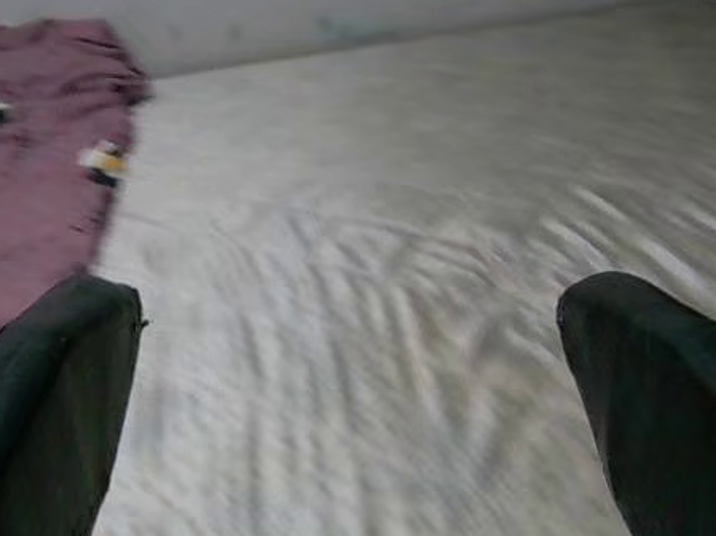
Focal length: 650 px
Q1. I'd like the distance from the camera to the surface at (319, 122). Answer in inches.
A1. 38.0

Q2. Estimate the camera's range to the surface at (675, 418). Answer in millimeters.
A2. 78

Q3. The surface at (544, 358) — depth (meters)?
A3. 0.508

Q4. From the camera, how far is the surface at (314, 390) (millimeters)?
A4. 497

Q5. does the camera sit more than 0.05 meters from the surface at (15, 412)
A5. Yes.

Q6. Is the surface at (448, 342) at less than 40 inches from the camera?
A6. Yes.

